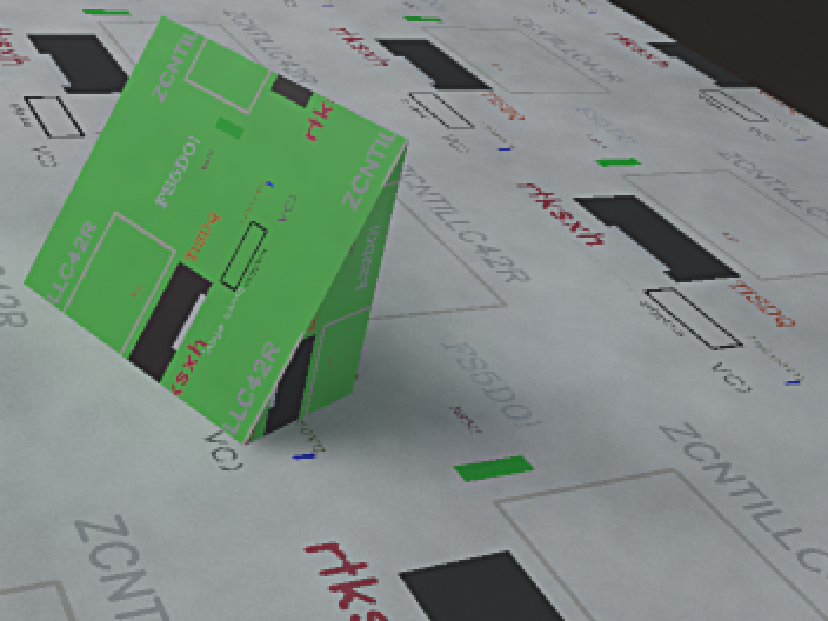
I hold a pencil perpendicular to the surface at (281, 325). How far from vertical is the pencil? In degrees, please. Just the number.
61
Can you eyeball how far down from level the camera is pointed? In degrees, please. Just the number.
29
